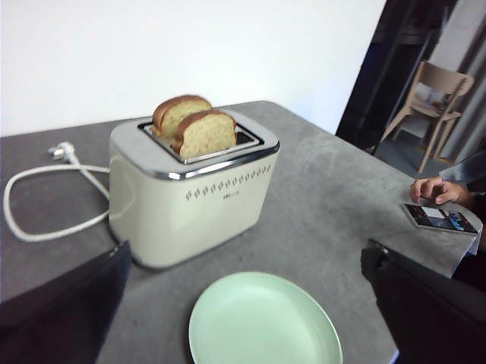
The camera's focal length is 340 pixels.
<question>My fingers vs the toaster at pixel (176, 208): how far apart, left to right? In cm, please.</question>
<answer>Left 9.4 centimetres</answer>
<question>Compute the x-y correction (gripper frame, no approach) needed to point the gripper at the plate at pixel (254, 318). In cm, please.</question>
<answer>Right 0.7 centimetres, down 27.4 centimetres</answer>
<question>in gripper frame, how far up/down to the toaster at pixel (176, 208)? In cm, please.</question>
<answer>Down 11.7 centimetres</answer>
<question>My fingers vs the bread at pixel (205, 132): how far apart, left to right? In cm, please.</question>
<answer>Left 6.0 centimetres</answer>
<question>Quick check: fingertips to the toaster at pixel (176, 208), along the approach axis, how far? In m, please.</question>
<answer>Approximately 0.295 metres</answer>
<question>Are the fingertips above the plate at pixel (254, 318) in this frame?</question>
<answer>Yes</answer>
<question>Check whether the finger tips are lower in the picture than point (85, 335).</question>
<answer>No</answer>
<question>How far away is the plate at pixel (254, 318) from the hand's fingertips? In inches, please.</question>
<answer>Approximately 15.1 inches</answer>
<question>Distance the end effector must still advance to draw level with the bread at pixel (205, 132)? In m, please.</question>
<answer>Approximately 0.354 metres</answer>
